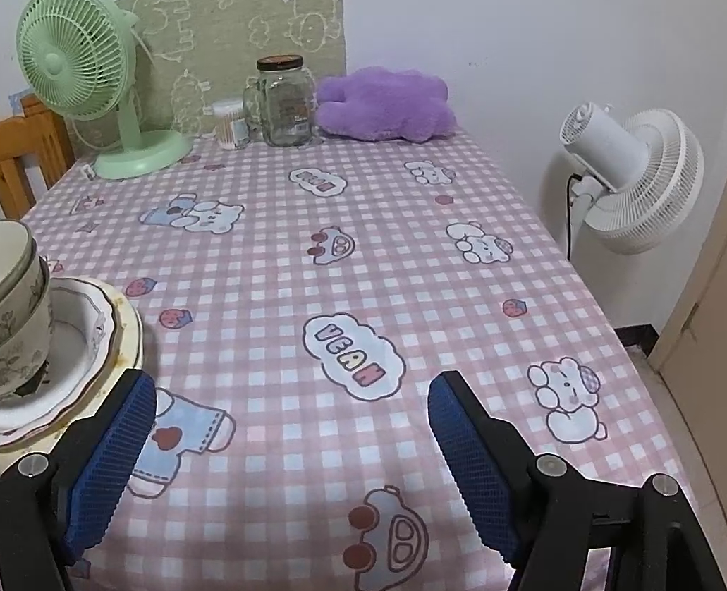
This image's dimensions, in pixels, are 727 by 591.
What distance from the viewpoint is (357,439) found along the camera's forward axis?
0.910ft

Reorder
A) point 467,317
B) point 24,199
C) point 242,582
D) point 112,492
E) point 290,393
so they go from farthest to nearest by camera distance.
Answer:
point 24,199 → point 467,317 → point 290,393 → point 242,582 → point 112,492

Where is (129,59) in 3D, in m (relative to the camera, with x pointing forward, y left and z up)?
(0.452, 0.301, 0.313)

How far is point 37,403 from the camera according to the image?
0.241 metres

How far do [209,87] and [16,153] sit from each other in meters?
0.443

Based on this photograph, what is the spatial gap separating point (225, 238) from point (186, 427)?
0.782ft

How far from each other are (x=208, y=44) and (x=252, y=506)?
709mm

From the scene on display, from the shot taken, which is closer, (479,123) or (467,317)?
(467,317)

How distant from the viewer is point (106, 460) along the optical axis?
0.076 m

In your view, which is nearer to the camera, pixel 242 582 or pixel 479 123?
pixel 242 582

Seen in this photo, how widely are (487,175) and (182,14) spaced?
1.860 feet

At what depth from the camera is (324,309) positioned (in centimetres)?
37.2

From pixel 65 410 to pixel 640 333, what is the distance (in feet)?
5.157

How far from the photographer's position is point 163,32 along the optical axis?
0.592 m

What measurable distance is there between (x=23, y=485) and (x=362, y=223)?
0.442 meters

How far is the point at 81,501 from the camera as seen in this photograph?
0.062 meters

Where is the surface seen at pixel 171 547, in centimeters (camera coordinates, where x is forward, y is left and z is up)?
(20.6, 10.5, -15.2)

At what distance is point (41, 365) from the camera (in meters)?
0.257

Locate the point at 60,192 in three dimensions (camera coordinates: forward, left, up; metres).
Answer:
(0.547, 0.470, 0.158)

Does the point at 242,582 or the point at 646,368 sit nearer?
the point at 242,582

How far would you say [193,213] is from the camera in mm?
495

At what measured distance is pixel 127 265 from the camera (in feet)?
1.347

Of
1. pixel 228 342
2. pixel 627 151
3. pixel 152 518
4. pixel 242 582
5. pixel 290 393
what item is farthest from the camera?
pixel 627 151
